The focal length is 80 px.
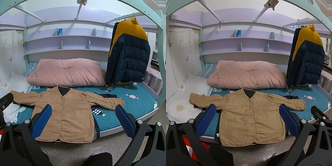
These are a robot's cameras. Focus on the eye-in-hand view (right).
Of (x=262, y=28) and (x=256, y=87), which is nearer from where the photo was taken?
(x=256, y=87)

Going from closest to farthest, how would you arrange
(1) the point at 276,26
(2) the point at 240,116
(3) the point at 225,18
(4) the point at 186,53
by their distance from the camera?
1. (2) the point at 240,116
2. (4) the point at 186,53
3. (3) the point at 225,18
4. (1) the point at 276,26

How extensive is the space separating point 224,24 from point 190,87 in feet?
3.715

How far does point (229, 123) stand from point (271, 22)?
5.338ft

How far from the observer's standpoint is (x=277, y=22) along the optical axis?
3.582ft

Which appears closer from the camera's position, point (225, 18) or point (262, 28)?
point (225, 18)

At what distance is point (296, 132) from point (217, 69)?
1.110 metres

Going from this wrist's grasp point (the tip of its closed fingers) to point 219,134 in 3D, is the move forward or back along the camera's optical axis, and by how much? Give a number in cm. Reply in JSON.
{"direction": "forward", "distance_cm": 30.2}

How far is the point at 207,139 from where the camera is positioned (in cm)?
43.5

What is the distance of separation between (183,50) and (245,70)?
891 millimetres

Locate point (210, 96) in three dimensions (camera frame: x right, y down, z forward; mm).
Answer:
(-380, 132, 711)

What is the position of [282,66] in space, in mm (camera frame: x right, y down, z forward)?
(698, -337, 1502)

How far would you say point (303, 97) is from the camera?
2.737ft

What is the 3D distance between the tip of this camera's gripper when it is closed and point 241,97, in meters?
0.653

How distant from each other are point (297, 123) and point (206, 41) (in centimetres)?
156.2

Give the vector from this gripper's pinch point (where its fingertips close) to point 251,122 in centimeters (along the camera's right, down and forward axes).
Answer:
(2.1, 25.7, 39.3)

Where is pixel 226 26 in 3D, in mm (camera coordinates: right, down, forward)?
(-387, -977, 1074)

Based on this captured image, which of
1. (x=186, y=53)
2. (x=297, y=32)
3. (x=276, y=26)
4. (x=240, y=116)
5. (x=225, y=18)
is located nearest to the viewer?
(x=240, y=116)

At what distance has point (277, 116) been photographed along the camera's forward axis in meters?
0.572

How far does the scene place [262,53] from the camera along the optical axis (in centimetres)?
132.0

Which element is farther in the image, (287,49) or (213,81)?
(287,49)

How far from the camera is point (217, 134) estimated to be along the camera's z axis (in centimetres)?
44.4

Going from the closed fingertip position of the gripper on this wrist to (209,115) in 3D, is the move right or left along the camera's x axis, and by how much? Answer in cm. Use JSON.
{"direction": "left", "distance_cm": 4.9}

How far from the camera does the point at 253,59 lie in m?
1.371

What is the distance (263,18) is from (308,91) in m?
1.444

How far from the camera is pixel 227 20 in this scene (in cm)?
99.7

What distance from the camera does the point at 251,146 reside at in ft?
1.436
